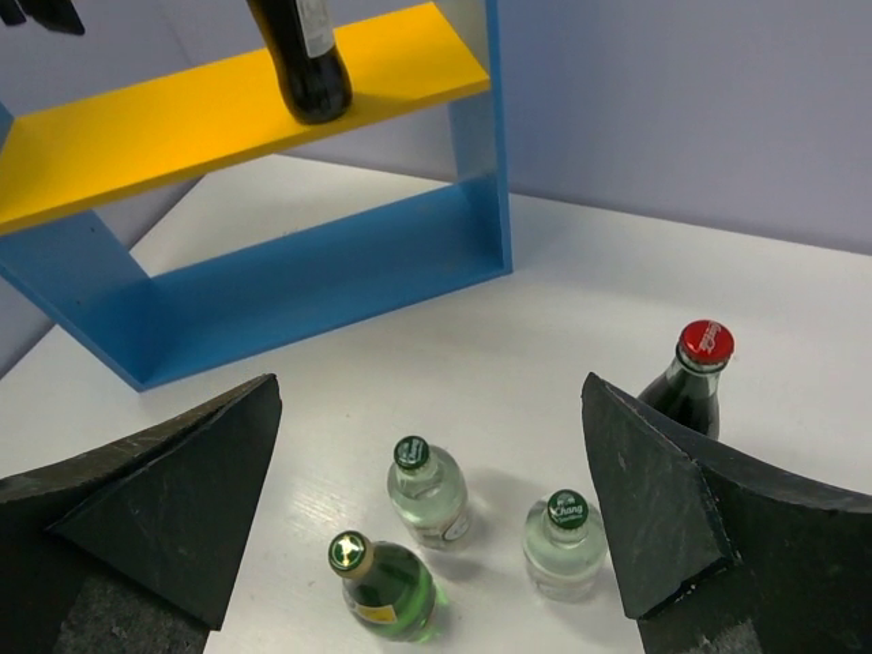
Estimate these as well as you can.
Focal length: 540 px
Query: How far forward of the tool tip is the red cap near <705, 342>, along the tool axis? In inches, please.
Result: About 3.8 in.
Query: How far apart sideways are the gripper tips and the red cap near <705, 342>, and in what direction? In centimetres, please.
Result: It's 14.4 cm to the right.
